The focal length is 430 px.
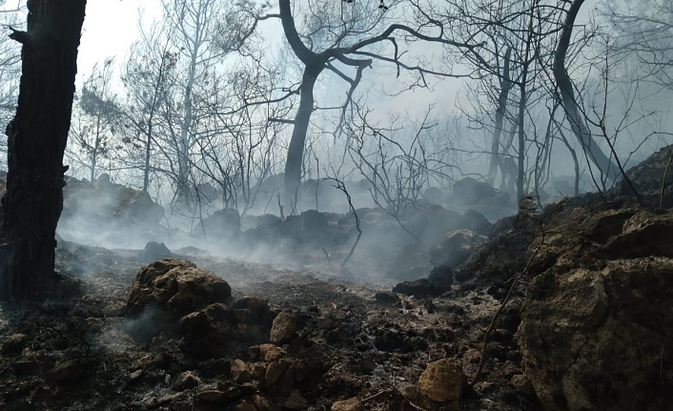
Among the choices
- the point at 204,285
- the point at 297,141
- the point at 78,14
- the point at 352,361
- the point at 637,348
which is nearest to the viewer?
the point at 637,348

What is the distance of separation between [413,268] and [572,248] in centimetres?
438

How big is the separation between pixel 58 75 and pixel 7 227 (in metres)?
1.21

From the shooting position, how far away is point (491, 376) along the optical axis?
218 centimetres

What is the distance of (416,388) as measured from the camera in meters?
2.05

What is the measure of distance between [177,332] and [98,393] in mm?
581

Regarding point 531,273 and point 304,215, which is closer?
point 531,273

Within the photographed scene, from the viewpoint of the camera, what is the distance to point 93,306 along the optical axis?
3.10 meters

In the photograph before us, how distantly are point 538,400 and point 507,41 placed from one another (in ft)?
20.7

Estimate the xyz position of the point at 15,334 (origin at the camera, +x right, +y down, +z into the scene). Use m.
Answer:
(-1.91, 0.77, 2.59)

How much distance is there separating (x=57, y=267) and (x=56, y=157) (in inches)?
47.4

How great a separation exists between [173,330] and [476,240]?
4228 mm

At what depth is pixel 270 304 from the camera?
11.3ft

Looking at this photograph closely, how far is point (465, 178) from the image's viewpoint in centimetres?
1167

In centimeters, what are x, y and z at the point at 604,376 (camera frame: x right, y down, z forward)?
(102, 65, 165)

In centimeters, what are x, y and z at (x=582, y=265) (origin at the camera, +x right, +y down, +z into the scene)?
(113, 28, 199)

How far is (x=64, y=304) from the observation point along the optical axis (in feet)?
9.89

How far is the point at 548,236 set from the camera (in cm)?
239

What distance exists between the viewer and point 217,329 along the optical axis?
2529mm

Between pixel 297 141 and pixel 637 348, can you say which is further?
pixel 297 141

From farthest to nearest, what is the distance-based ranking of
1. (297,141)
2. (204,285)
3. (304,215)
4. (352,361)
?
(297,141) → (304,215) → (204,285) → (352,361)

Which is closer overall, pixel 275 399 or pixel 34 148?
pixel 275 399

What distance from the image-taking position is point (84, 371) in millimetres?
2293
